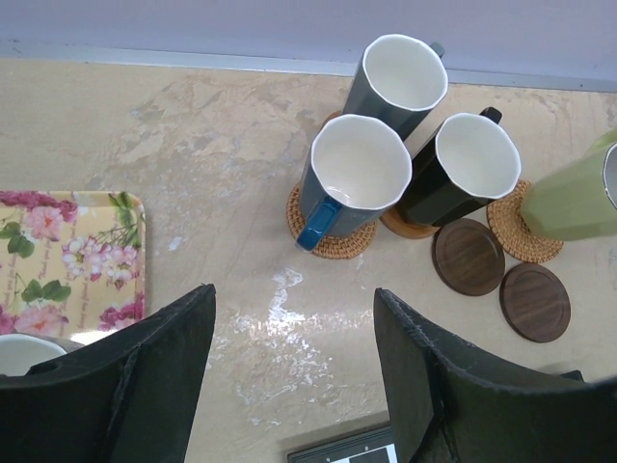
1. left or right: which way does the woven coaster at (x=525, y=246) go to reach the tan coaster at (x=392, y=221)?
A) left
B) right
A
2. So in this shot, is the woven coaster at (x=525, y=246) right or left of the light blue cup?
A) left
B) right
B
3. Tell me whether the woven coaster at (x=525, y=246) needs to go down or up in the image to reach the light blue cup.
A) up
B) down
A
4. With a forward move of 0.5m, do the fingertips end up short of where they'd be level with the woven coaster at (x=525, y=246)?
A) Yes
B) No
B
